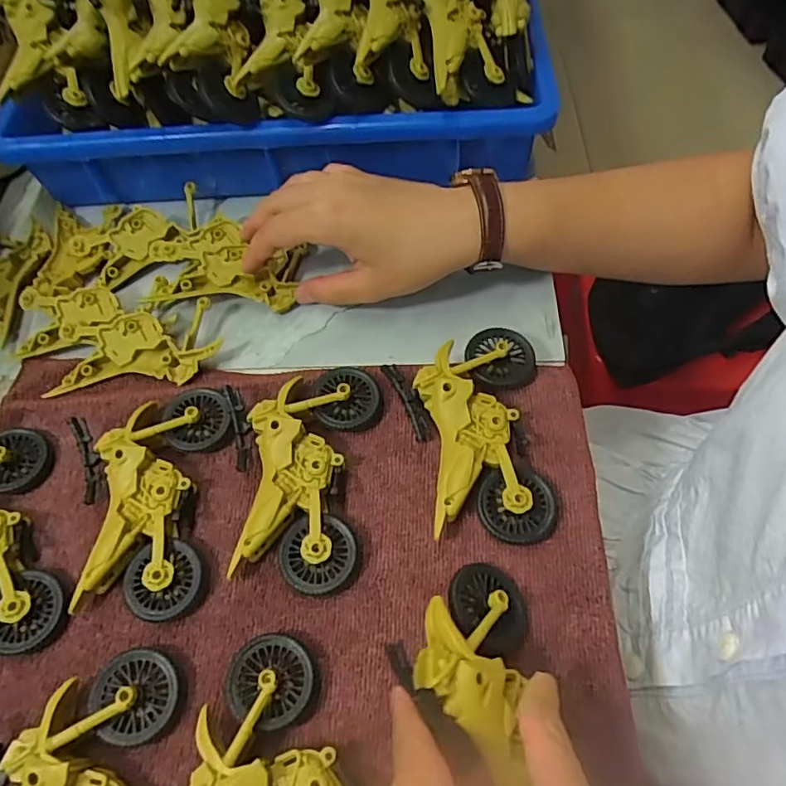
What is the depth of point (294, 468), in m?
0.279
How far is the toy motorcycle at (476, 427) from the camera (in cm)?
29.6
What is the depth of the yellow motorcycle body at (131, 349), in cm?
33.4
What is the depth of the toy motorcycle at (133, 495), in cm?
28.8
